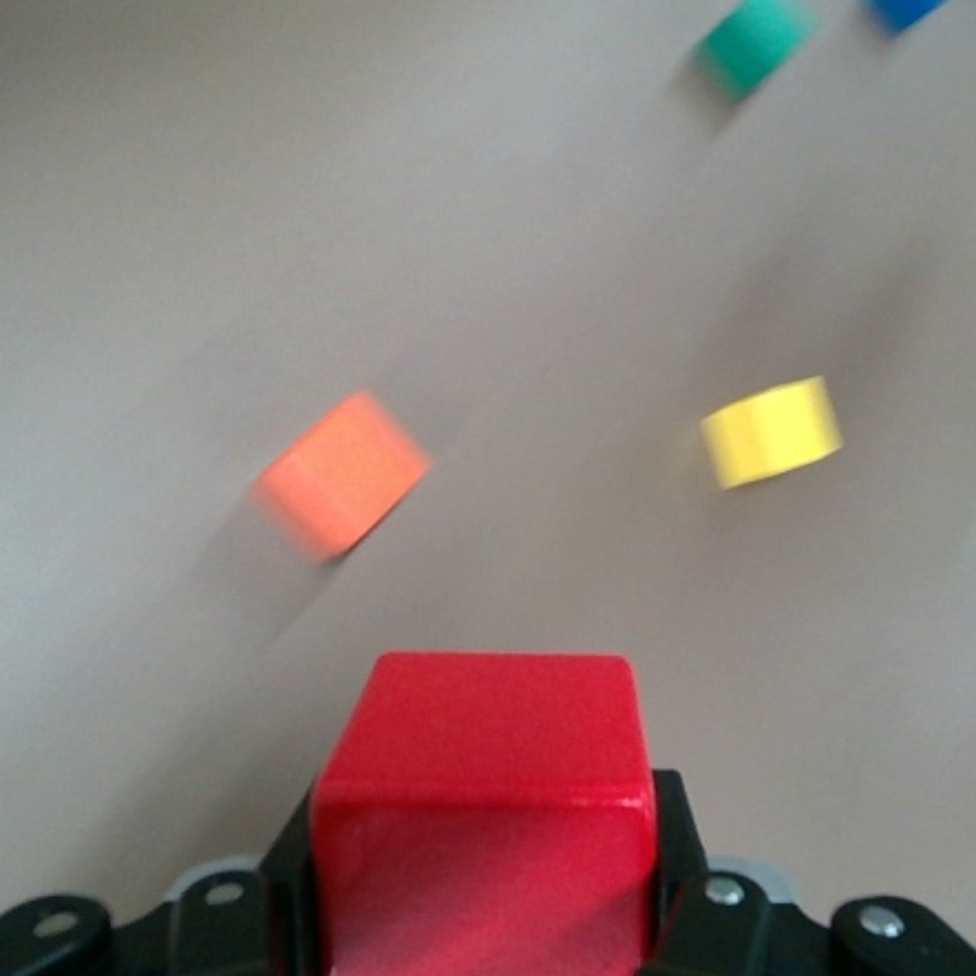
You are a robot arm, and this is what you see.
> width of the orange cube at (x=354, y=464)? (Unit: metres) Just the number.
0.07
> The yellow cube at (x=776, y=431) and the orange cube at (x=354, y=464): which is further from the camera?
yellow cube
